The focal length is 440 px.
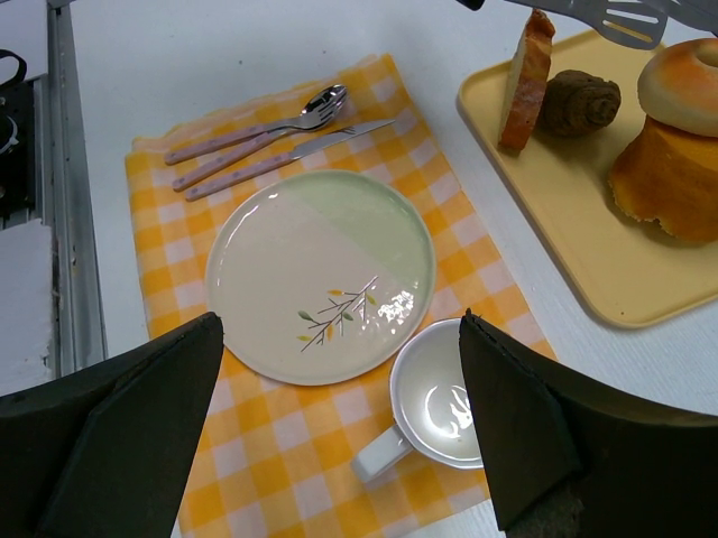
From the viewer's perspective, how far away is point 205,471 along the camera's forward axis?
0.34m

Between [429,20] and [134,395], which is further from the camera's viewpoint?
[429,20]

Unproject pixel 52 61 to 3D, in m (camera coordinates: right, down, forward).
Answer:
(-0.421, -0.294, 0.595)

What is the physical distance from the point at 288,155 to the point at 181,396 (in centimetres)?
38.7

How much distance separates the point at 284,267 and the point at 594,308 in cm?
27.0

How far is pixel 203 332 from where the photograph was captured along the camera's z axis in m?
0.13

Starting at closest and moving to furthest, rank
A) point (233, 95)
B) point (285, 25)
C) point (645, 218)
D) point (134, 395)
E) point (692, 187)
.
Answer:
point (134, 395) < point (692, 187) < point (645, 218) < point (233, 95) < point (285, 25)

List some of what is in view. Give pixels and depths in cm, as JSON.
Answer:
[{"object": "dark brown crusty chunk", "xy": [578, 101], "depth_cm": 37.9}, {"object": "bread slice", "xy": [527, 79], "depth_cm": 37.8}, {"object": "plate", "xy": [320, 275], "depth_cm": 40.2}]

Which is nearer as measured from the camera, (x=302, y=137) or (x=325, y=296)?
(x=325, y=296)

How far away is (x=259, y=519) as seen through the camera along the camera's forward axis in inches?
12.75

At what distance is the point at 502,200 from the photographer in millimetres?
421

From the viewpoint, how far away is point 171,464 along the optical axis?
10.8cm

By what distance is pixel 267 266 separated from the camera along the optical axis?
16.22 inches

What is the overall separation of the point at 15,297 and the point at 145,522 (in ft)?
1.50

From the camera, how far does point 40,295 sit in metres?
0.44

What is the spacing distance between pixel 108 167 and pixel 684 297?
0.59m

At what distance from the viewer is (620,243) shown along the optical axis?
386mm

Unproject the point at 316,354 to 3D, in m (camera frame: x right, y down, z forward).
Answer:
(-0.036, 0.067, 0.373)
